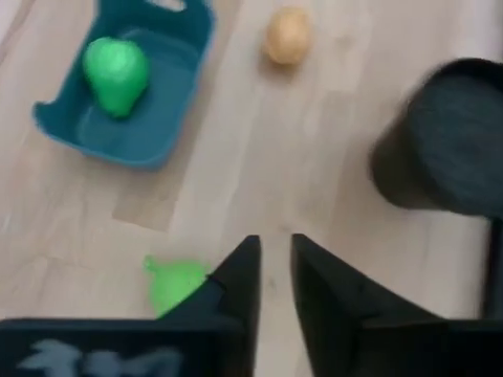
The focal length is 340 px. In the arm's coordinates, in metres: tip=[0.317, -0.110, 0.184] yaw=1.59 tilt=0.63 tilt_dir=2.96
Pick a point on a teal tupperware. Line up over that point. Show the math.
Teal tupperware: pixel (133, 140)
Going straight down, the gripper lands at: (221, 266)
Gap right in the image ≈ -0.081 m
Gap up in the image ≈ 0.108 m
Image right, in the arm's axes = (cos(yaw), sin(yaw)) = (cos(1.59), sin(1.59)) = (-0.019, 1.000)
Image up, in the arm's axes = (-sin(yaw), cos(yaw)) = (-1.000, -0.019)
Move = gap right × image right + gap up × image up = -0.081 × (-0.019, 1.000) + 0.108 × (-1.000, -0.019) = (-0.106, -0.083) m
New position = tip + move = (0.317, -0.110) + (-0.106, -0.083) = (0.211, -0.193) m
Distance to move = √((-0.106)² + (-0.083)²) = 0.135 m
Lined up before the move (within 0.02 m)? 0.135 ≥ 0.02, so no
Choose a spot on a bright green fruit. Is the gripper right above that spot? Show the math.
Bright green fruit: pixel (115, 59)
Going straight down, the gripper lands at: (221, 266)
Gap right in the image ≈ -0.091 m
Gap up in the image ≈ 0.157 m
Image right, in the arm's axes = (cos(yaw), sin(yaw)) = (cos(1.59), sin(1.59)) = (-0.019, 1.000)
Image up, in the arm's axes = (-sin(yaw), cos(yaw)) = (-1.000, -0.019)
Move = gap right × image right + gap up × image up = -0.091 × (-0.019, 1.000) + 0.157 × (-1.000, -0.019) = (-0.155, -0.094) m
New position = tip + move = (0.317, -0.110) + (-0.155, -0.094) = (0.162, -0.204) m
Distance to move = √((-0.155)² + (-0.094)²) = 0.181 m
Lined up (within 0.02 m)? 0.181 ≥ 0.02, so no
